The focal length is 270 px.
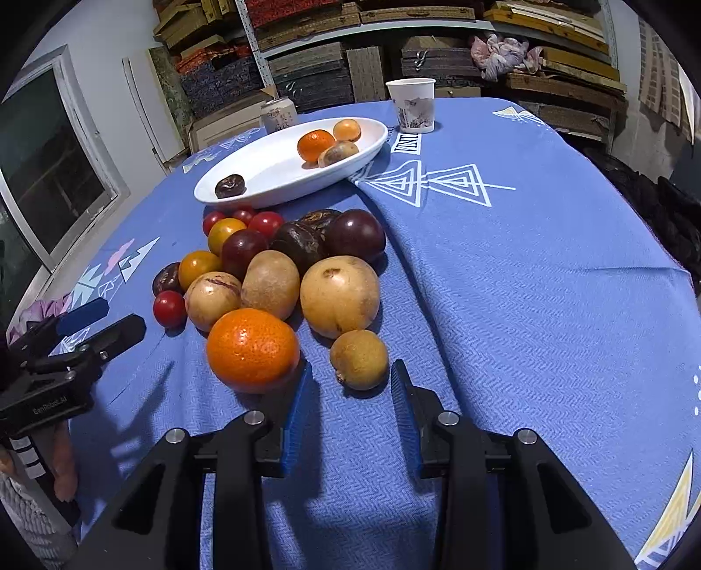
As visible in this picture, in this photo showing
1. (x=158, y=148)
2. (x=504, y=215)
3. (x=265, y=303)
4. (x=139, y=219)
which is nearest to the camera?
(x=265, y=303)

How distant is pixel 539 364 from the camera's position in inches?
4.32

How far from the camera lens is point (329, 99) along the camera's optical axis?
111.8 cm

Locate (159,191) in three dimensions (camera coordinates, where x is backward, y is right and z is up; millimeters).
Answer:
(-488, -462, 258)

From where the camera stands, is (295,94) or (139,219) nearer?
(139,219)

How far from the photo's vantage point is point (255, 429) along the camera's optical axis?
0.067 m

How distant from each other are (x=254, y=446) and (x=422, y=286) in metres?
0.114

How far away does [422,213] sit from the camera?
202 millimetres

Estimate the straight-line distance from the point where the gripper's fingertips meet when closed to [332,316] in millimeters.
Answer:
30

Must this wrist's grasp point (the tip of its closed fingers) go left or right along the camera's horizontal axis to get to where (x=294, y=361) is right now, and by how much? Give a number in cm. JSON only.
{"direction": "left", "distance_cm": 2.8}

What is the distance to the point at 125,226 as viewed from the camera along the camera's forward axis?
0.420 metres

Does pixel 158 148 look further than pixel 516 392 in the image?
Yes

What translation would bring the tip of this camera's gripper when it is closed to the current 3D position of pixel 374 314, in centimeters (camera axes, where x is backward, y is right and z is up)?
(-0.9, 1.0, 2.9)

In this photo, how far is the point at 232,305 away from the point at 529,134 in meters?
0.447

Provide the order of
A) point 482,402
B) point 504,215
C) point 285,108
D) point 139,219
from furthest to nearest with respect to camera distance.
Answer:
1. point 139,219
2. point 285,108
3. point 504,215
4. point 482,402

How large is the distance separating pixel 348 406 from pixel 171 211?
43.6 centimetres

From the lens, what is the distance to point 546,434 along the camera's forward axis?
0.088 m

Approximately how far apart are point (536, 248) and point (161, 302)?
281 millimetres

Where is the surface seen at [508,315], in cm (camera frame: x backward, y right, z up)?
(-13.0, 8.6, -0.9)

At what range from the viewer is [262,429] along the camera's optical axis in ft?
0.225

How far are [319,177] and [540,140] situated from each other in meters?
0.331

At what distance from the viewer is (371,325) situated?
152 mm

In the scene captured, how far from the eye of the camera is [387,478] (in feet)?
0.322

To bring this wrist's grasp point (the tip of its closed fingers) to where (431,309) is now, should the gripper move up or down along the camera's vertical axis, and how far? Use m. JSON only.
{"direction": "up", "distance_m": 0.031}

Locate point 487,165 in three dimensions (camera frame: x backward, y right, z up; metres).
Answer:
(-0.239, 0.147, 0.145)

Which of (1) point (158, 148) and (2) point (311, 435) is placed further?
(1) point (158, 148)

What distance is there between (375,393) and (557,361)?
98 mm
